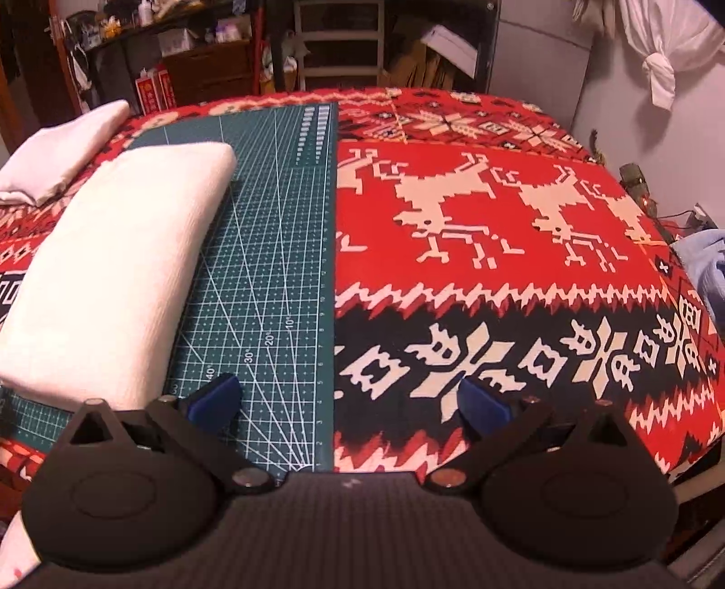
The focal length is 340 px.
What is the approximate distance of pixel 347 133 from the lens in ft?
1.138

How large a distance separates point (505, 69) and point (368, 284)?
1565 millimetres

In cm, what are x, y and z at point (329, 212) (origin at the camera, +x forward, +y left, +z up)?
(24.9, 1.5, 6.5)

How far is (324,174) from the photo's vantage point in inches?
11.19

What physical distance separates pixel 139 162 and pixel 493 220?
29.4 cm

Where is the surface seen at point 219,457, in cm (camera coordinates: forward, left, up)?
(6.0, 2.7, -3.3)

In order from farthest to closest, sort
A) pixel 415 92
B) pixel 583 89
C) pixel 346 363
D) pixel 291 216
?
pixel 583 89 > pixel 415 92 > pixel 291 216 > pixel 346 363

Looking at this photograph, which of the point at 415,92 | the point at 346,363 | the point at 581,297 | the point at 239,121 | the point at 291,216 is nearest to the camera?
the point at 346,363

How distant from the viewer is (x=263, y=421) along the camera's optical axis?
0.151 m

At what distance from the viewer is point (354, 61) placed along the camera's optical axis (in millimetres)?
1512

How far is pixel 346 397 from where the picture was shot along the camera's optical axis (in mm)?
160

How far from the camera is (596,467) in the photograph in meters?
0.046

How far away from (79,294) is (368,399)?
0.565 ft

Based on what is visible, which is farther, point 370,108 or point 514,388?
point 370,108

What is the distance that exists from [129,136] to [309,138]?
1.090ft

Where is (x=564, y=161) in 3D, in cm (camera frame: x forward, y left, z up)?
(32.4, -26.2, 16.7)

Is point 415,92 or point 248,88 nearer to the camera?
point 415,92

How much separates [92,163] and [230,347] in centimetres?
43.5

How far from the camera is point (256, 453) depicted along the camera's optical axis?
14.0 cm

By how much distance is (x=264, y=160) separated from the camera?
30.9cm

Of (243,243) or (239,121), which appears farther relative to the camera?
(239,121)

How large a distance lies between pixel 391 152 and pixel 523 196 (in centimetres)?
13.6

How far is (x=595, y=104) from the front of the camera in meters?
1.111
